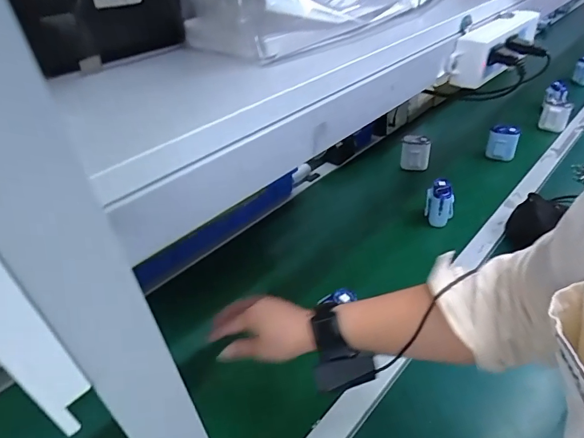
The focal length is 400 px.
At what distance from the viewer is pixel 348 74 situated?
12.24 inches

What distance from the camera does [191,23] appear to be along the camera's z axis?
37.3 cm

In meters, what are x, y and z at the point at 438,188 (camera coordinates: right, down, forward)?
(0.308, -0.065, 0.839)

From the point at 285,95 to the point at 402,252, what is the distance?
65.8 centimetres

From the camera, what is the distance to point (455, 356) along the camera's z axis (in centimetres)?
42.7

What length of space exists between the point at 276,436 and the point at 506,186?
950 millimetres

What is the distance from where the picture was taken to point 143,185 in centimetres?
21.5

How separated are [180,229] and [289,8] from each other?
0.188 metres

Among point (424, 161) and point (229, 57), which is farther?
point (424, 161)

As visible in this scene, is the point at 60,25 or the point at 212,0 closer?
the point at 60,25

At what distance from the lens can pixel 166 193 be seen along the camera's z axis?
0.744ft

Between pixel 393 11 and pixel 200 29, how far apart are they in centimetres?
18.6

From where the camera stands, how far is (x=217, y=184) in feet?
0.829

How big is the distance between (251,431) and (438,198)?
55.6cm

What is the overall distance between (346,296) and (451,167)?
0.695 m

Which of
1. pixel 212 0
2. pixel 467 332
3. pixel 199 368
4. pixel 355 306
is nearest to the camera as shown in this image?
pixel 212 0

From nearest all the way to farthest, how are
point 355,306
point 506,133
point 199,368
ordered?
point 355,306 → point 199,368 → point 506,133

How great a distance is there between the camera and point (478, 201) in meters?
1.170

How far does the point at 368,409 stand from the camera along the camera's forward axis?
54.6 centimetres

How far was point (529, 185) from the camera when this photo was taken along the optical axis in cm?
96.7

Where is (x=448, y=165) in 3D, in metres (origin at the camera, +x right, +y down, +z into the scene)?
(0.448, -0.153, 1.140)

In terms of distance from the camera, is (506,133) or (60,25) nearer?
(60,25)

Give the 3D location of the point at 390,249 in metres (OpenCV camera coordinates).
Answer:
(0.208, 0.066, 0.850)
